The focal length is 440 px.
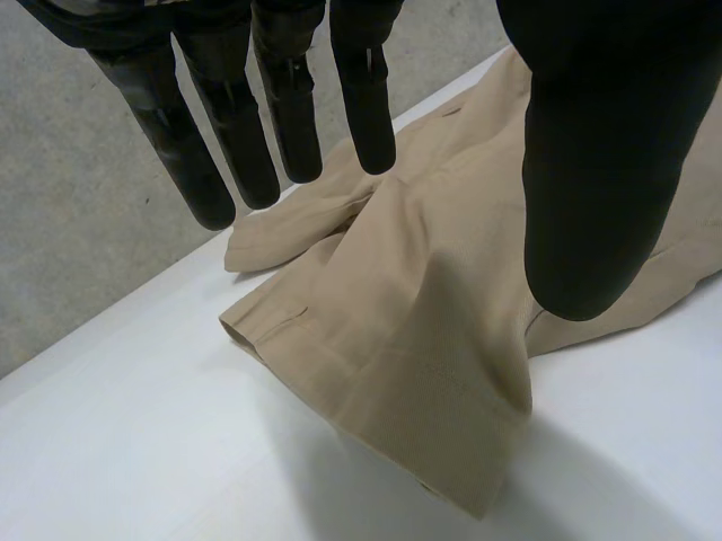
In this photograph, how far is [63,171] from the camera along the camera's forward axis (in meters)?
0.605

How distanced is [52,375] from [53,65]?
399mm

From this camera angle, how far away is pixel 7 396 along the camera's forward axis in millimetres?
533

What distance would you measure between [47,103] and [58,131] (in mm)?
36

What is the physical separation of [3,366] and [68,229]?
8.57 inches

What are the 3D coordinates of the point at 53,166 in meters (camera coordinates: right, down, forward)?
(-0.421, -0.148, 0.599)

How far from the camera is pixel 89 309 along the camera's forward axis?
65.8cm

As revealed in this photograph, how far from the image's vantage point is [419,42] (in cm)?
78.4

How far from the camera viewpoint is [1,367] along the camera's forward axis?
62.5 centimetres

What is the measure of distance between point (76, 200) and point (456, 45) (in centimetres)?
69.0

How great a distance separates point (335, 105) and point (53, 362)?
56.0 cm

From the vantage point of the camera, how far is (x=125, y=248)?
0.660 metres

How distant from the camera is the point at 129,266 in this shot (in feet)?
2.192

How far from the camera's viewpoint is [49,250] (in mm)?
618

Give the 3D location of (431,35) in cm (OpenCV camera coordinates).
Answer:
(12.5, -43.0, 79.1)

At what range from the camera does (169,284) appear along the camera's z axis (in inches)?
23.75

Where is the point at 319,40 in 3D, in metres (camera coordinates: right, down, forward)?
(-0.068, -0.378, 0.709)

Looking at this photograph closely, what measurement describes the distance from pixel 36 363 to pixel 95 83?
0.388 metres
